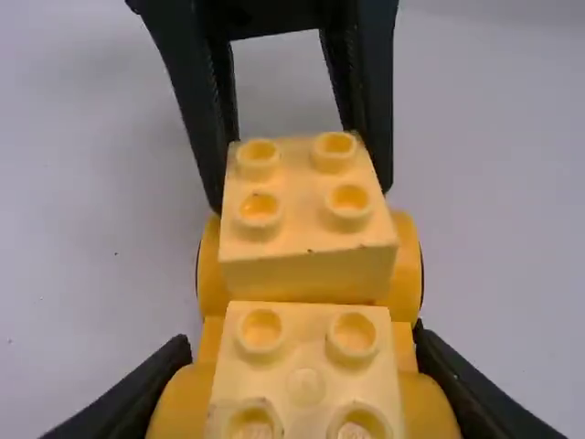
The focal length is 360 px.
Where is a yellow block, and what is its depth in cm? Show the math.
Pixel: (307, 235)
Opposite edges: (222, 213), (391, 219)
Span in pixels = sqrt((391 - 222)^2 + (219 - 213)^2) = 169 px
Physical span ≈ 3.5 cm
Distance from the camera = focal length * physical span / span in pixels = 360 * 3.5 / 169 = 7.5 cm
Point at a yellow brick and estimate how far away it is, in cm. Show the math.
Pixel: (305, 370)
Opposite edges: (216, 369), (396, 369)
Span in pixels = 396 - 216 = 180 px
Physical span ≈ 3.2 cm
Distance from the camera = focal length * physical span / span in pixels = 360 * 3.2 / 180 = 6.4 cm
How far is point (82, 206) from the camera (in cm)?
14.0
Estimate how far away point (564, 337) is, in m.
0.11
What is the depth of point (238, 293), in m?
0.08
